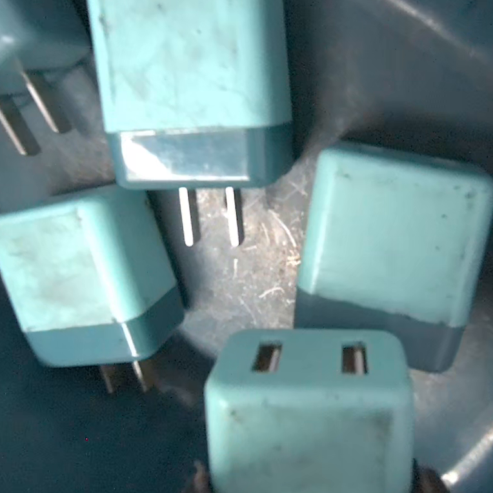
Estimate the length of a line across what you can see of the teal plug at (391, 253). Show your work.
Physical span: about 3.9 cm
Opposite edges: (306, 234), (478, 274)
Span in the image = sqrt((478 - 306)^2 + (274 - 234)^2) = 177 px
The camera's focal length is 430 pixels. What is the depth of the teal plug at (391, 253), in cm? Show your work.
Distance from the camera = focal length * physical span / span in the image = 430 * 3.9 / 177 = 9.5 cm
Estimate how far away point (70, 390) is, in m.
0.140
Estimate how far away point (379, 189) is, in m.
0.095
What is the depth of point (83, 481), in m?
0.127
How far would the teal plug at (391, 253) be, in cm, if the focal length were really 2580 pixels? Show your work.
Distance from the camera = focal length * physical span / span in the image = 2580 * 3.9 / 177 = 56.8 cm
